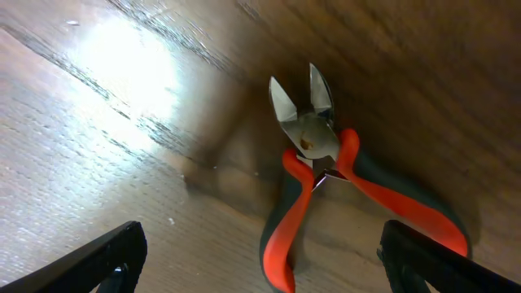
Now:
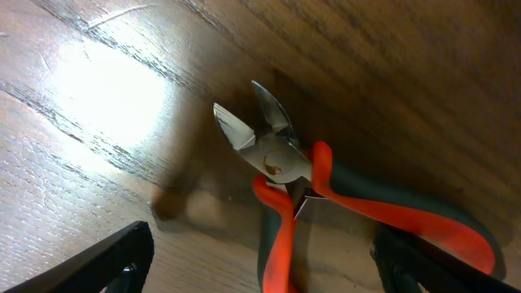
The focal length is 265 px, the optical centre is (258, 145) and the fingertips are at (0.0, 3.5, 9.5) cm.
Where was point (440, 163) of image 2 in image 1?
[447, 146]
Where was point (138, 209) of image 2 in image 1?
[172, 182]
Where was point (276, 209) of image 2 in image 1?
[299, 179]
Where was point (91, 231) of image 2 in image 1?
[128, 202]
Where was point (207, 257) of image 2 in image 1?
[230, 229]
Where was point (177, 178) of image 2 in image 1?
[210, 154]
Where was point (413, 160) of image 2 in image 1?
[424, 143]
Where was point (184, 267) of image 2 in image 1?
[209, 239]
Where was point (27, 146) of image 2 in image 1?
[82, 121]
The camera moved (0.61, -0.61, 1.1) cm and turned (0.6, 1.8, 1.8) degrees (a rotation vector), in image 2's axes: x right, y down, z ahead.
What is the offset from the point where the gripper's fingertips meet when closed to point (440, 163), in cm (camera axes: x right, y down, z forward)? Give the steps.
Match in image 1: (447, 146)
Lens distortion: small
Without the rotation = (447, 146) rotated by (-0.6, -1.8, -1.8) degrees = (435, 143)
Disparity in y = 143 − 163 = -20 px
Pixels from centre = 143 − 145 = -2 px
Depth = (focal length × move down − pixels from centre × move ahead) / disparity = (265 × (-0.61) − (-2) × 1.1) / (-20) = (-161.65 − (-2.2)) / (-20) = -159.45 / (-20) = 8.0 cm
Right of the camera = (x − centre x) × depth / focal length = (440 − 258) × 8.0 / 265 = 5.5 cm
Down from the camera = (y − centre y) × depth / focal length = (163 − 145) × 8.0 / 265 = 0.5 cm
Offset = (right, down, depth) − fingertips = (5.5, 0.5, 8.0) − (0.0, 3.5, 9.5) = (5.5, -3.0, -1.5) cm
Would the fingertips close on that exact spot? no
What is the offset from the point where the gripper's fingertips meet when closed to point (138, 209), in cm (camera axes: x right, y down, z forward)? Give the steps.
Match in image 1: (172, 182)
Lens distortion: small
Without the rotation = (172, 182) rotated by (-0.6, -1.8, -1.8) degrees = (164, 188)
Disparity in x = 164 − 138 = 26 px
Pixels from centre = 164 − 258 = -94 px
Depth = (focal length × move right − pixels from centre × move ahead) / disparity = (265 × 0.61 − (-94) × 1.1) / 26 = (161.65 − (-103.4)) / 26 = 265.05 / 26 = 10.2 cm
Right of the camera = (x − centre x) × depth / focal length = (138 − 258) × 10.2 / 265 = -4.6 cm
Down from the camera = (y − centre y) × depth / focal length = (209 − 145) × 10.2 / 265 = 2.5 cm
Offset = (right, down, depth) − fingertips = (-4.6, 2.5, 10.2) − (0.0, 3.5, 9.5) = (-4.6, -1.0, 0.7) cm
Would the fingertips close on that exact spot? maybe
